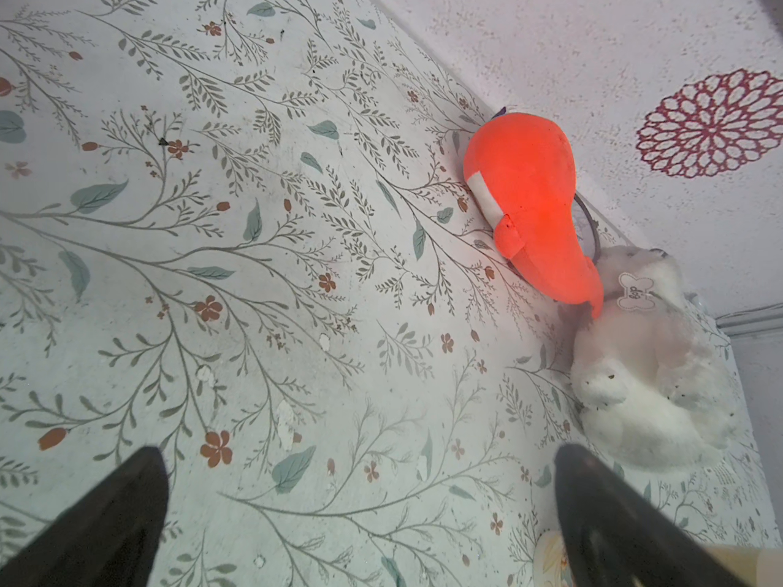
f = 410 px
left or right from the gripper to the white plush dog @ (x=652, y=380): Right
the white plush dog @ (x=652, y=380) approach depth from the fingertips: 8.7 in
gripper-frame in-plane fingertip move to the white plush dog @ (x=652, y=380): 10.3 in to the right, then 7.8 in down
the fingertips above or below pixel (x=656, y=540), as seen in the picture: Above
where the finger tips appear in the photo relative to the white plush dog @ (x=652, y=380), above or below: Below
